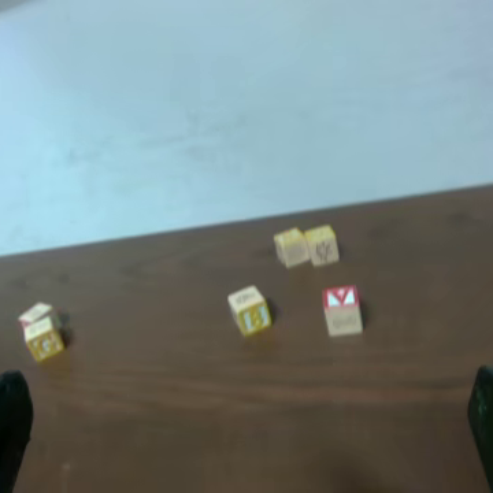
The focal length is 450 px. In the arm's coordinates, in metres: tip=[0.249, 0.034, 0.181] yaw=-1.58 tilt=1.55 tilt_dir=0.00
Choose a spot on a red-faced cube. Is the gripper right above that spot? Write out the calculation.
Red-faced cube: at (341, 299)
Where the gripper would land: below the picture
Offset right in the picture: about 0.044 m
Offset up in the picture: about 0.252 m
Picture right, in the arm's axes = (cos(yaw), sin(yaw)) = (cos(-1.58), sin(-1.58)) = (-0.009, -1.000)
Picture up, in the arm's axes = (-sin(yaw), cos(yaw)) = (1.000, -0.009)
Move = offset right * picture right + offset up * picture up = 0.044 * (-0.009, -1.000) + 0.252 * (1.000, -0.009) = (0.252, -0.046) m
New position = tip + move = (0.249, 0.034) + (0.252, -0.046) = (0.501, -0.012) m
Distance to move = sqrt(0.252^2 + (-0.046)^2) = 0.256 m
Lined up (within 0.02 m)? 0.256 >= 0.02, so no
